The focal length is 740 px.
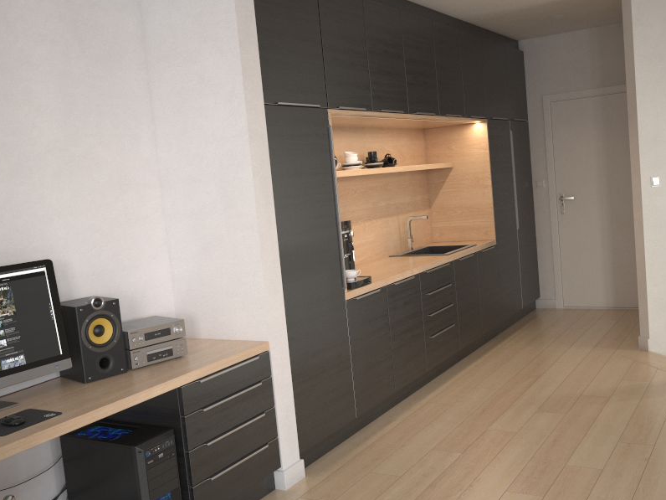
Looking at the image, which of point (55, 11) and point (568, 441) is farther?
point (568, 441)

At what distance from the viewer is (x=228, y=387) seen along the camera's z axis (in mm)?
3360

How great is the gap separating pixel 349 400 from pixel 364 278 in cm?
74

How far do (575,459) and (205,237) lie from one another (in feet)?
7.10

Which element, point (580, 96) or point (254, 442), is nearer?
point (254, 442)

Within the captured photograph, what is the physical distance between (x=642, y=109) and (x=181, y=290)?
11.9 feet

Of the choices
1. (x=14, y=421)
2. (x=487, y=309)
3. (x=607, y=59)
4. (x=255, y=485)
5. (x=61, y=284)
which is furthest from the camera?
(x=607, y=59)

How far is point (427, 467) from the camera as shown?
12.4 ft

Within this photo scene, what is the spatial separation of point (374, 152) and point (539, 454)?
254 centimetres

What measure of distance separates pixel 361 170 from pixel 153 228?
5.89 feet

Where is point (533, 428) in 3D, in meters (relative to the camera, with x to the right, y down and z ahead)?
(1.14, 1.01, 4.19)

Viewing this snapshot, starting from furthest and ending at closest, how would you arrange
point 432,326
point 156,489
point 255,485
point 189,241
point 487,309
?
point 487,309 → point 432,326 → point 189,241 → point 255,485 → point 156,489

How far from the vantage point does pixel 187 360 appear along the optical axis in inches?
133

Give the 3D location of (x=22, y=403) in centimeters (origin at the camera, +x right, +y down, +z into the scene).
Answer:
(-121, 60, 292)

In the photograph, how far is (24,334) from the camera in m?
2.97

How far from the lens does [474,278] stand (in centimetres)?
600

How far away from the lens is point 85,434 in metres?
3.18

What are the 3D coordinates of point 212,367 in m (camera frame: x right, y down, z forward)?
(-0.53, 0.51, 3.27)

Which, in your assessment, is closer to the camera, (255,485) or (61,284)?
(61,284)

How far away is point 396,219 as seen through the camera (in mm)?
6136

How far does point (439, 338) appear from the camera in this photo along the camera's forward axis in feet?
17.6

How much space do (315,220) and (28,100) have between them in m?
1.53

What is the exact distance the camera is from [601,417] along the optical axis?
4.25 m
